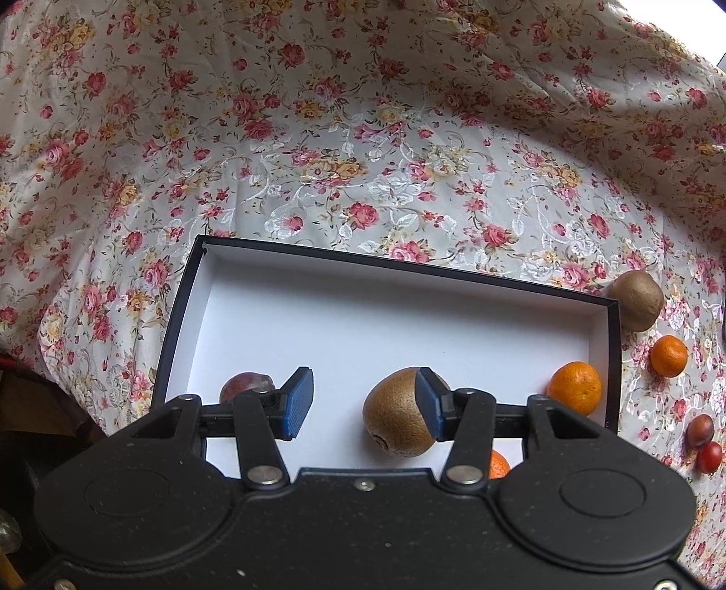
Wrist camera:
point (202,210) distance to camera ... 27.7cm
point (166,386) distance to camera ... 19.8cm
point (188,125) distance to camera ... 28.5cm
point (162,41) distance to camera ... 21.4cm
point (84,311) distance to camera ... 24.3cm
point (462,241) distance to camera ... 26.0cm
